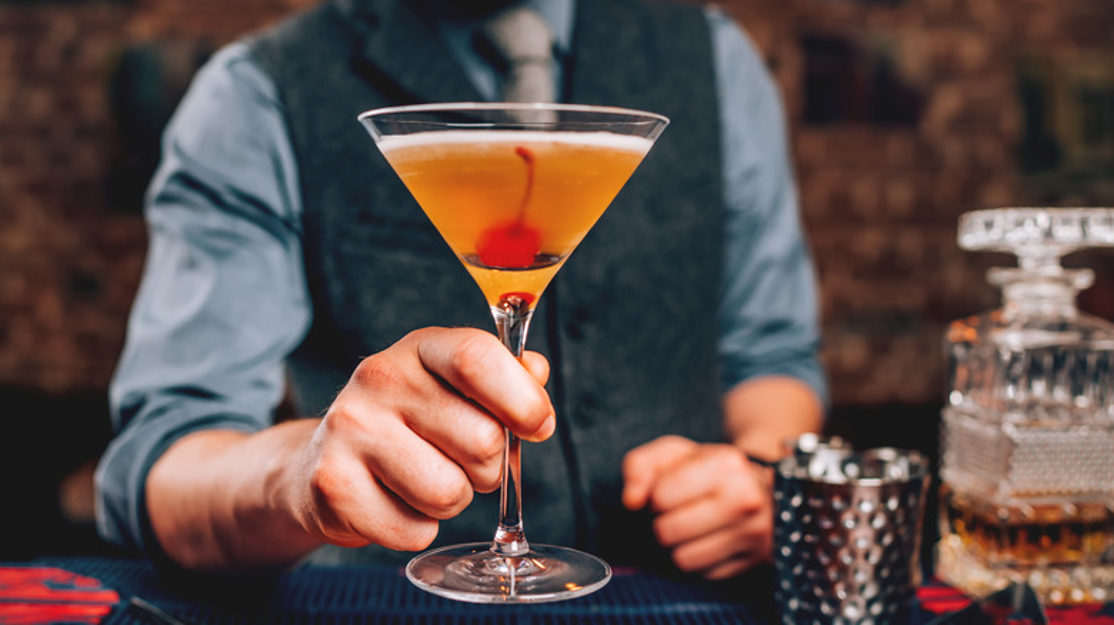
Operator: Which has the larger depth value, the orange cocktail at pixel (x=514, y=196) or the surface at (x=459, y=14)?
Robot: the surface at (x=459, y=14)
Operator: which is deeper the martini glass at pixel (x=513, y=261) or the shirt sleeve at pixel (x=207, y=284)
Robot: the shirt sleeve
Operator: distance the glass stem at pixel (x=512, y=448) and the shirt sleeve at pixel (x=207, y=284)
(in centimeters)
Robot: approximately 28.3 centimeters
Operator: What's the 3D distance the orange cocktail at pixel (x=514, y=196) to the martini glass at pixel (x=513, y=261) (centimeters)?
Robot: approximately 2.9 centimeters
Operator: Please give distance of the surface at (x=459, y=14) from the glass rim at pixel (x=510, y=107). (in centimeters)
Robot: approximately 34.0 centimeters
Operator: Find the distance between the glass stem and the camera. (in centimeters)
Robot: approximately 50.3 centimeters
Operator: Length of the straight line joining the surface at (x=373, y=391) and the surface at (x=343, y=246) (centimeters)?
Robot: approximately 29.6 centimeters
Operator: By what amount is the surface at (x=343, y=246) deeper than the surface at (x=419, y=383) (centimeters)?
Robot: approximately 28.9 centimeters
